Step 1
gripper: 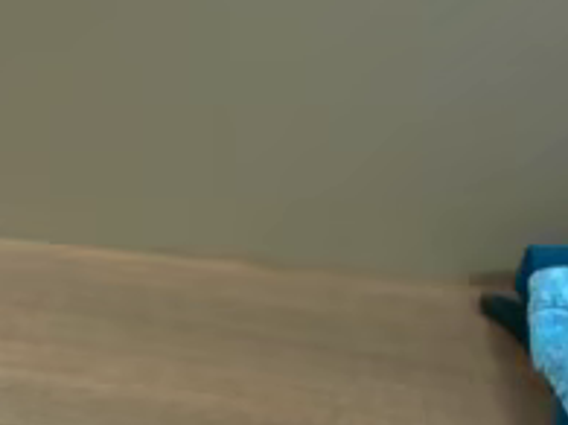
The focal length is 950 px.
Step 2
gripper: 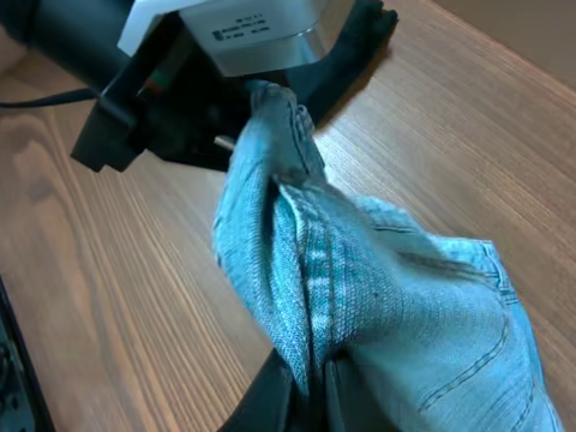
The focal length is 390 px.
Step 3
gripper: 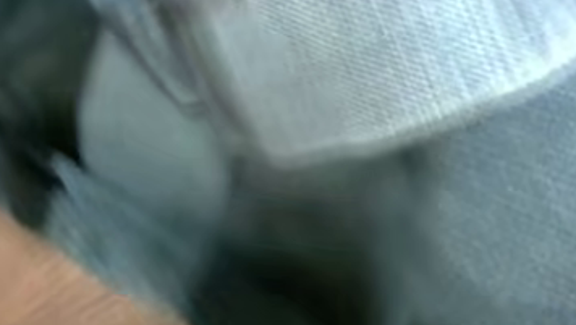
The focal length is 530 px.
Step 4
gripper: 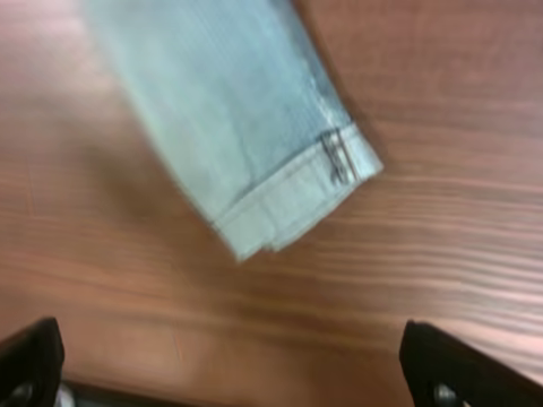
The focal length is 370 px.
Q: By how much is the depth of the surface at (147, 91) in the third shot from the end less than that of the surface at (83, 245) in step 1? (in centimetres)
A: 49.7 cm
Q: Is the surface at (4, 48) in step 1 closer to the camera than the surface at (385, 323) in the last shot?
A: no
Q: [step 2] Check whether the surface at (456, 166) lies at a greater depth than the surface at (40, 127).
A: no
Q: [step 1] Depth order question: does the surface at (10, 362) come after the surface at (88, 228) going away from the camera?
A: no
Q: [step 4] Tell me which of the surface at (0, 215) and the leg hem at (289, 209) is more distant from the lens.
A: the surface at (0, 215)
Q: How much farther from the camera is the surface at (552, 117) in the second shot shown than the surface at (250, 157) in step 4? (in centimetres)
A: 16.7 cm
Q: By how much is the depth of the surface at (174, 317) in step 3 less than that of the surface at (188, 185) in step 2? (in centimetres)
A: 35.4 cm
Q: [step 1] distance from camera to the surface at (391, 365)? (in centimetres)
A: 53.8 cm
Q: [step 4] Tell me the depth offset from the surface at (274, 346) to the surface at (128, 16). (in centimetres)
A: -5.9 cm
